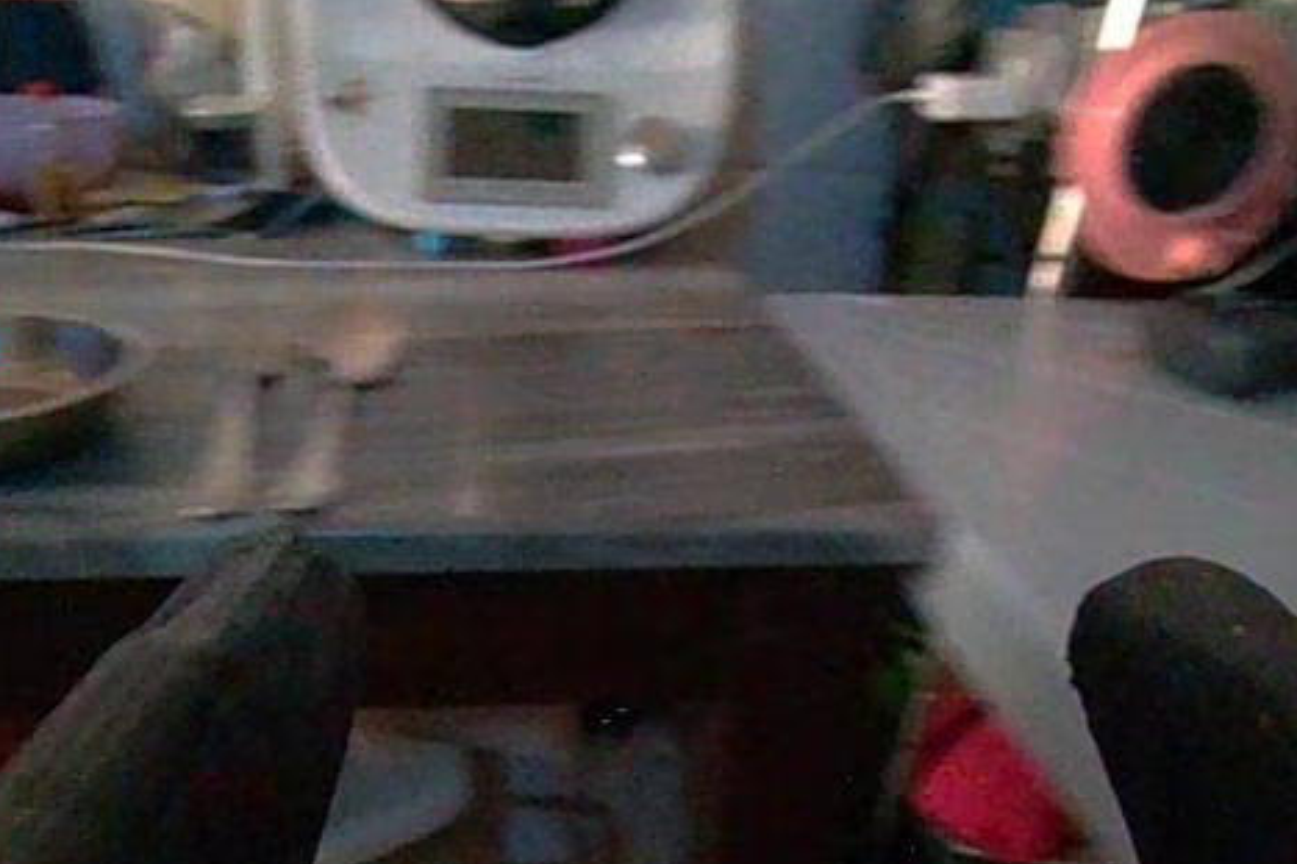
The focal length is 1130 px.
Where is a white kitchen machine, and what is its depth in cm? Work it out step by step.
Pixel: (526, 79)
Endpoints: (295, 65), (745, 65)
Span in the image = 745 - 295 = 450 px
True span: about 30.4 cm
Distance = focal length * true span / span in the image = 1130 * 30.4 / 450 = 76.3 cm
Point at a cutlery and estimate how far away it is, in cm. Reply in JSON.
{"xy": [320, 454], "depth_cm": 44.7}
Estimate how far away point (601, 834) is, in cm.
86.2
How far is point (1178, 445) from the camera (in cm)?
50.3
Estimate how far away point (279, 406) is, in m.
0.492
